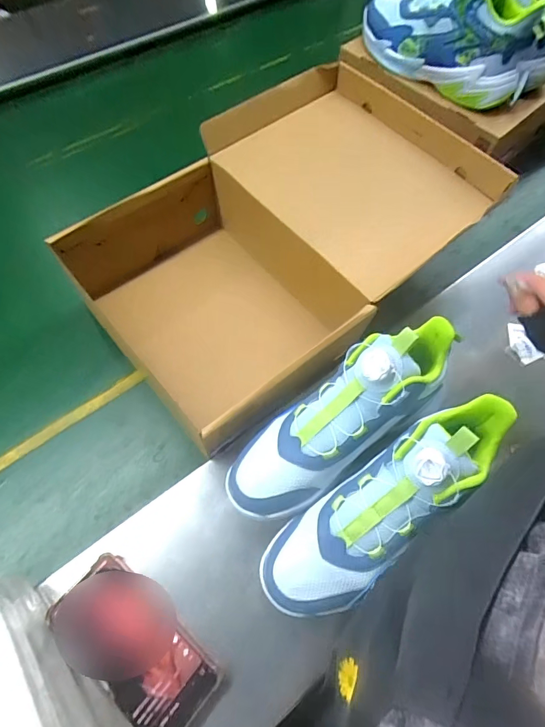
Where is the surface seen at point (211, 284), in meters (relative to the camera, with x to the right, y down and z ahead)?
(-0.094, -0.121, 0.627)

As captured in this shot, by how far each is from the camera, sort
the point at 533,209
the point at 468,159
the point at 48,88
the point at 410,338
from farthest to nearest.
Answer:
the point at 48,88 > the point at 533,209 > the point at 468,159 > the point at 410,338

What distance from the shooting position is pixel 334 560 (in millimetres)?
373

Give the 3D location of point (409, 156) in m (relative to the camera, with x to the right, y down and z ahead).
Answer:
(0.202, -0.305, 0.606)

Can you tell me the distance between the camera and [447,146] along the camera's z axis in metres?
0.570

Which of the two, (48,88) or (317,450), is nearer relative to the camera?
(317,450)

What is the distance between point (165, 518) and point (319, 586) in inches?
7.14

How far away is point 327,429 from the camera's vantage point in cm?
39.3

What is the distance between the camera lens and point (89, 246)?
1.768 feet

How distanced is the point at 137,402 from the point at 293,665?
33.3 centimetres

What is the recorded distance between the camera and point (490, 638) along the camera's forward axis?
6.50 inches

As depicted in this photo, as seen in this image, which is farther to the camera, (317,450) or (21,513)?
(21,513)

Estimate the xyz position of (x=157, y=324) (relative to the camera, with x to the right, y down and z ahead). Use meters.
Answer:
(-0.162, -0.055, 0.581)

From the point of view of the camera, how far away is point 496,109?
0.627 meters

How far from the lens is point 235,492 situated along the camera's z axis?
1.340 feet

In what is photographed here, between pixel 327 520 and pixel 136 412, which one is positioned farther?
pixel 136 412

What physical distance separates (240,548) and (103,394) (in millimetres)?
263

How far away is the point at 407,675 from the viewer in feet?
0.622

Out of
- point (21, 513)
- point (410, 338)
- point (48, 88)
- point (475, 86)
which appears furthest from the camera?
point (48, 88)

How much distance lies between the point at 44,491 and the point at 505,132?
80.8 cm

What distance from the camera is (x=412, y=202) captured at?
0.604 metres

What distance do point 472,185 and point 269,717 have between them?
26.05 inches

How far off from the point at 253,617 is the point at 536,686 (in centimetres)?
30.9
